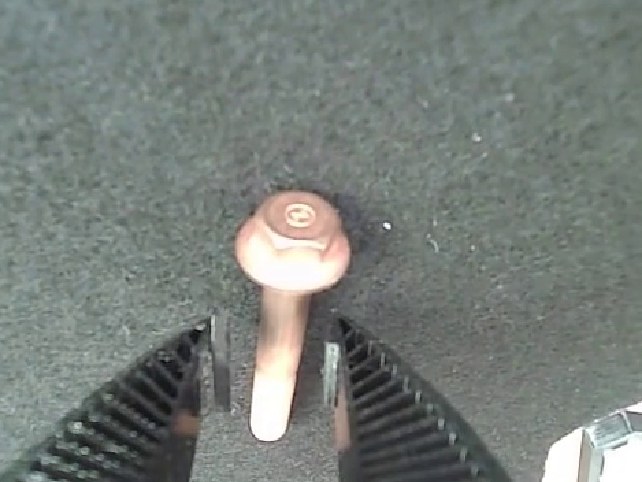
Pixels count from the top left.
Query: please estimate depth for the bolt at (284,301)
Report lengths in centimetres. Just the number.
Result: 12.2
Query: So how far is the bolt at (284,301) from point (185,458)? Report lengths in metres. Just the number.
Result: 0.035
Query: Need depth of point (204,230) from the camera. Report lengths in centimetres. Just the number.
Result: 12.9
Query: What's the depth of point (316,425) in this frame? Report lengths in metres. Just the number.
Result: 0.168
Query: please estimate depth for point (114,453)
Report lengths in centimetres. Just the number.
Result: 9.0
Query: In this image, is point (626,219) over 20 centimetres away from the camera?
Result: no
